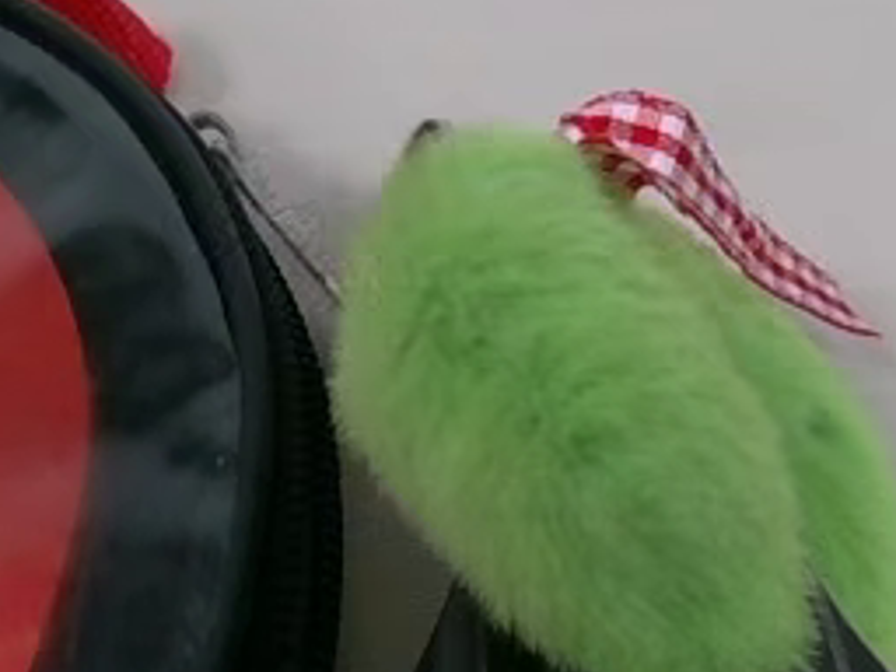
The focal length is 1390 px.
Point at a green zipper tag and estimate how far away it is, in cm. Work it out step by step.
Position in the image: (582, 428)
Edge pixels: (370, 212), (813, 614)
Size in pixels = √((813 - 370)² + (614 - 212)²) = 598 px
True size ≈ 3.2 cm
Depth = focal length · true size / size in pixels = 1390 · 3.2 / 598 = 7.4 cm
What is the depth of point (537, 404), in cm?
6.9
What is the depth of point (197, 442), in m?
0.11
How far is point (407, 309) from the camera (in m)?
0.07
